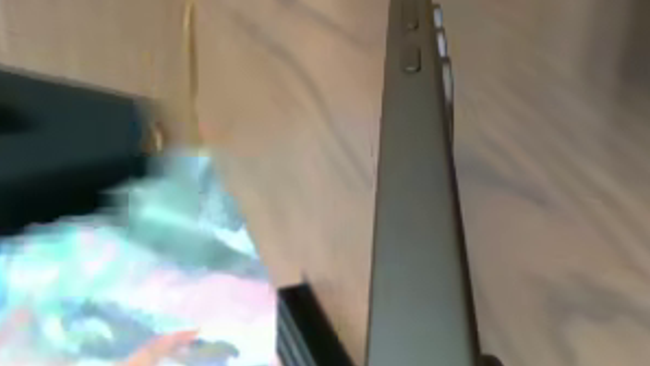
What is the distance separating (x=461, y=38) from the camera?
26.0 cm

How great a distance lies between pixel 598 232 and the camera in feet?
0.665

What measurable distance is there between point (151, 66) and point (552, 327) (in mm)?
636

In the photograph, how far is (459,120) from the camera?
10.65 inches

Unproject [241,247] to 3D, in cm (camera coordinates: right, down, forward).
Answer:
(-10.9, 8.5, 96.3)

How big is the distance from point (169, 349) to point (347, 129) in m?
0.714

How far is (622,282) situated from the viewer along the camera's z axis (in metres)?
0.196

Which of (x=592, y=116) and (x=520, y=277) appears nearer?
(x=592, y=116)

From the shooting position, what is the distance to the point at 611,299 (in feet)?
0.660

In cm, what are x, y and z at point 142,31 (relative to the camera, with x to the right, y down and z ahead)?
(-18.8, -15.9, 76.1)

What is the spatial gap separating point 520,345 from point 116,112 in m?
0.205

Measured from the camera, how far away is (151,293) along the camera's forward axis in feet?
3.116

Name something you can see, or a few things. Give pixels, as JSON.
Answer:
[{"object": "phone", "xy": [413, 210]}]

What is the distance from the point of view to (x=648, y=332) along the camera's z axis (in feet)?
0.620

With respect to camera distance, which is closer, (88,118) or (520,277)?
(88,118)

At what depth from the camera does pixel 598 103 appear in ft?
0.637

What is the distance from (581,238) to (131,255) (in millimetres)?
771

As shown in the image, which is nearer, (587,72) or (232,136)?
(587,72)
